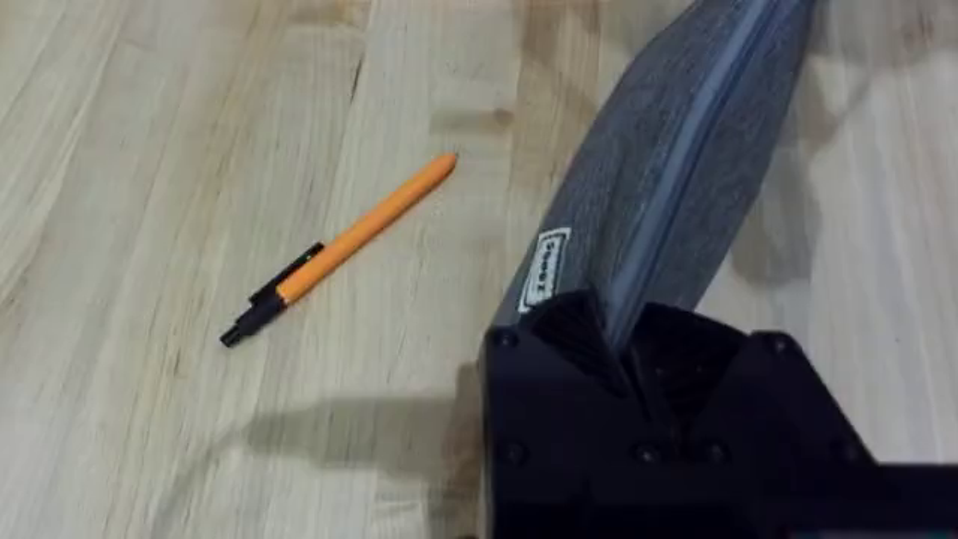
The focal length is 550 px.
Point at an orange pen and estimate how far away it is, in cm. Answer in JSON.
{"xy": [324, 256], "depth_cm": 26.4}
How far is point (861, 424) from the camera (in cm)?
25.8
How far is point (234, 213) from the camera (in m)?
0.279
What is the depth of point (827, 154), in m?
0.305
